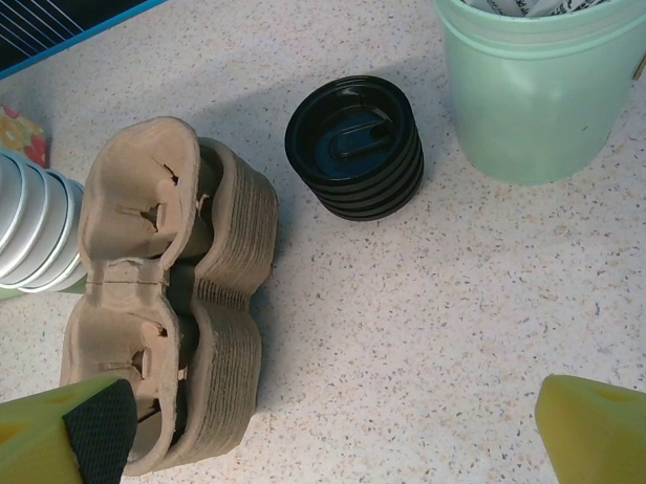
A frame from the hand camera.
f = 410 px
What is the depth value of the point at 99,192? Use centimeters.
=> 29.5 cm
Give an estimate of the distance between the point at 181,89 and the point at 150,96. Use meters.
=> 0.046 m
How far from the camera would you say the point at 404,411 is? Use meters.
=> 0.281 m
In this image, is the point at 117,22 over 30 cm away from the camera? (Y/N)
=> Y
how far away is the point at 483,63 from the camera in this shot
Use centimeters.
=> 19.5 cm
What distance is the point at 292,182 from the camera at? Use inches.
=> 14.6 in
